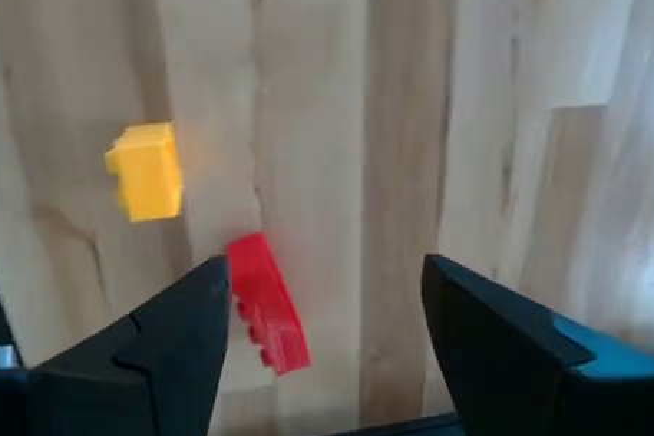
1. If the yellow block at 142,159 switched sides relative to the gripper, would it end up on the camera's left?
no
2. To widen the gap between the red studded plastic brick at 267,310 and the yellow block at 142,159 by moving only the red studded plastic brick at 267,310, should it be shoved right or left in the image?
right
